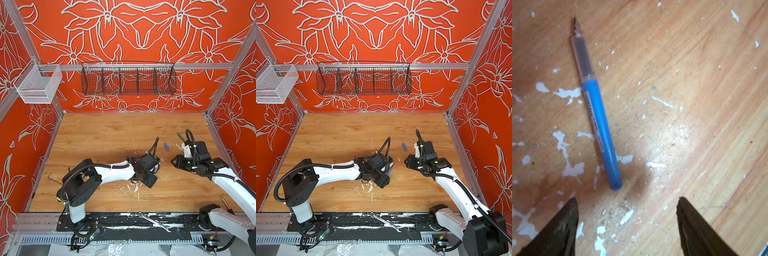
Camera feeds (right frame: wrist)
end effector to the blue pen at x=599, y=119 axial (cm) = 3.4
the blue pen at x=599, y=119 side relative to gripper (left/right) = left
